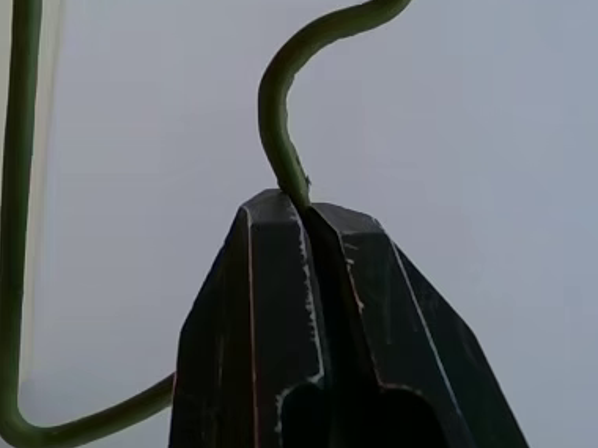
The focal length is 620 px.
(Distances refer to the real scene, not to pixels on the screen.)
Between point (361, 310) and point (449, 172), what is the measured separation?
561mm

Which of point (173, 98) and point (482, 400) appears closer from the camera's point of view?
point (482, 400)

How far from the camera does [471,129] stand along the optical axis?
60.0cm

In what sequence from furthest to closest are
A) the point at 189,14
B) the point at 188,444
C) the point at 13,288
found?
the point at 189,14, the point at 13,288, the point at 188,444

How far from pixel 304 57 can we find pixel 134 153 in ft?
1.674

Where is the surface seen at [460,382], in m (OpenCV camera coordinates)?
(0.016, 0.016, 0.064)

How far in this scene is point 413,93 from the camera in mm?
581

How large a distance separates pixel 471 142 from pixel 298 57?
543 millimetres

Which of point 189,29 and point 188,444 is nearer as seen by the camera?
point 188,444

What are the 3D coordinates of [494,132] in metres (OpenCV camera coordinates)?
(0.188, -0.089, 0.607)

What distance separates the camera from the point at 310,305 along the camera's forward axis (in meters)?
0.067

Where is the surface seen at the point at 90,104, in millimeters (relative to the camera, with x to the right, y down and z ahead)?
(-193, -111, 556)

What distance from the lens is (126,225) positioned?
0.585 meters

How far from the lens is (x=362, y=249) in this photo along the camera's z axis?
74 millimetres

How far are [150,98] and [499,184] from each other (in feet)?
1.142

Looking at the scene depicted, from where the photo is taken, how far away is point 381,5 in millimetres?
87

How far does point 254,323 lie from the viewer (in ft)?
0.213

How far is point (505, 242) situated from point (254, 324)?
0.610m

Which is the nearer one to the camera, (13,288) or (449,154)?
(13,288)

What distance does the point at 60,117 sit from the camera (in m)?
0.554

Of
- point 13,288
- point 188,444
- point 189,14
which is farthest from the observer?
point 189,14

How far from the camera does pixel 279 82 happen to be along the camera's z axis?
0.297 ft

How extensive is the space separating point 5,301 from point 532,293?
612 millimetres
